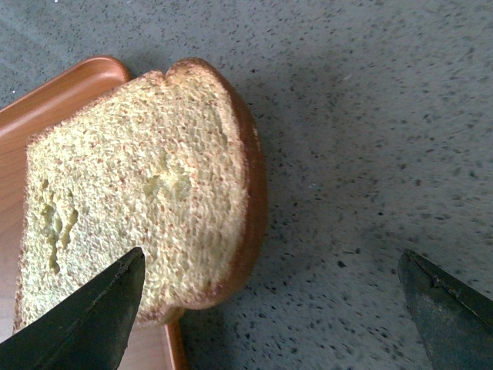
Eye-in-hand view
<question>up/down in my cam frame to face the wooden tray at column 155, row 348
Tell me briefly.</question>
<answer>Needs to go down.</answer>
<question>Sideways distance, fingertips to the wooden tray in millimeters? Tell me briefly.</question>
<answer>From here, 51 mm left.</answer>
<question>how far forward must the claw go to be level with the wooden tray
Report lengths in millimeters. Tell me briefly.</question>
<answer>Something like 11 mm.</answer>
